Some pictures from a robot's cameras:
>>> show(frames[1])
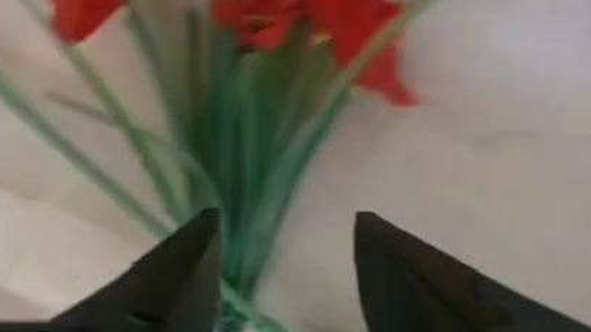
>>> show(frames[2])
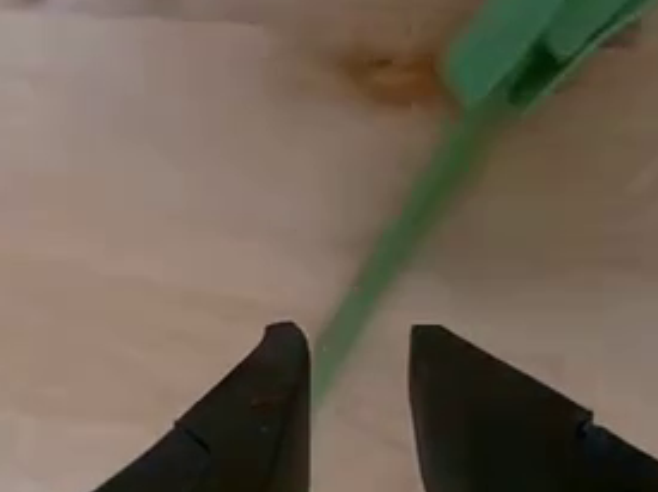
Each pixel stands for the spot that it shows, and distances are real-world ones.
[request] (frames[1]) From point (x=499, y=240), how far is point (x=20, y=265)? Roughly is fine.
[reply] approx. 19 centimetres
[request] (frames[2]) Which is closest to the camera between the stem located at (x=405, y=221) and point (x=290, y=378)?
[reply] point (x=290, y=378)
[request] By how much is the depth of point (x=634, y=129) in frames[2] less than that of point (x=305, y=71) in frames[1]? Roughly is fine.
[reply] 5 centimetres
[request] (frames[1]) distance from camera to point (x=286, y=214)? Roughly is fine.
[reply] approx. 18 centimetres
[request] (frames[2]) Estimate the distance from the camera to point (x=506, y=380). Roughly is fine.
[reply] approx. 8 centimetres
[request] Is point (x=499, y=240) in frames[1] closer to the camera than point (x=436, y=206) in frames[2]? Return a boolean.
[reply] false
